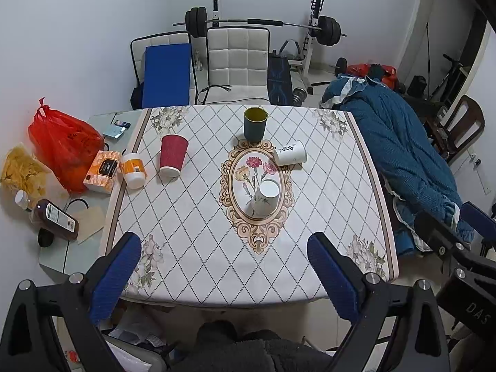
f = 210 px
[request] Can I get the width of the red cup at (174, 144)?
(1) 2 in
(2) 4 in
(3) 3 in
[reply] (3) 3 in
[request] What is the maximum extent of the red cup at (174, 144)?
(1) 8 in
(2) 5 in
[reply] (2) 5 in
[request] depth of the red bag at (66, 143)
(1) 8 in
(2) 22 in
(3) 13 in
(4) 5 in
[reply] (2) 22 in
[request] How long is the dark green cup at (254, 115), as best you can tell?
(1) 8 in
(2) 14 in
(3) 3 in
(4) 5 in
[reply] (4) 5 in
